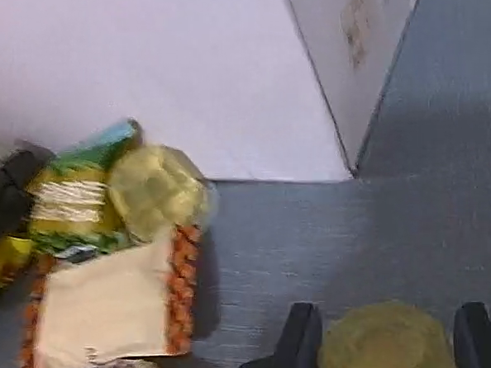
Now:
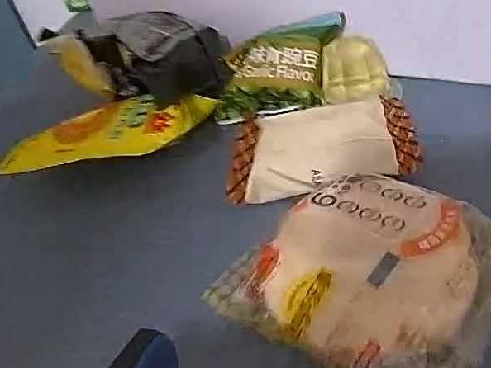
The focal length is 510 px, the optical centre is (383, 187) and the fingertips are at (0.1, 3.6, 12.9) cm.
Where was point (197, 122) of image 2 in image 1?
[16, 268]
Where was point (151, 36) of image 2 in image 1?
out of view
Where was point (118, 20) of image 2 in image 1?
out of view
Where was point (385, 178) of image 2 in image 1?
out of view
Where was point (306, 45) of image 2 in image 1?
[88, 176]
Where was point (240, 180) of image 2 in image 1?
[31, 355]
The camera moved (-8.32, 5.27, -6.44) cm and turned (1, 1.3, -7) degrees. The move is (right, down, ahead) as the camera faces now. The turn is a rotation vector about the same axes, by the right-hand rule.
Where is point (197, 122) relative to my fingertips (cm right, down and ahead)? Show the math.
Match in image 1: (16, 268)
Lens distortion: too large to triangulate
Depth ~ 25.2 cm
Right of the camera ~ -9.7 cm
Down from the camera ~ -3.4 cm
From the fingertips = (right, down, depth) - fingertips = (-9.7, -3.4, 25.2) - (0.1, 3.6, 12.9) = (-9.8, -7.0, 12.3) cm
Would the fingertips close on that exact spot? no
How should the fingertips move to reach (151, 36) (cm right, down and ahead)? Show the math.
Match in image 1: out of view, so can't triangulate
Depth ~ 23.2 cm
Right of the camera ~ -11.8 cm
Down from the camera ~ -7.7 cm
From the fingertips = (right, down, depth) - fingertips = (-11.8, -7.7, 23.2) - (0.1, 3.6, 12.9) = (-11.9, -11.3, 10.3) cm
Would the fingertips close on that exact spot? no
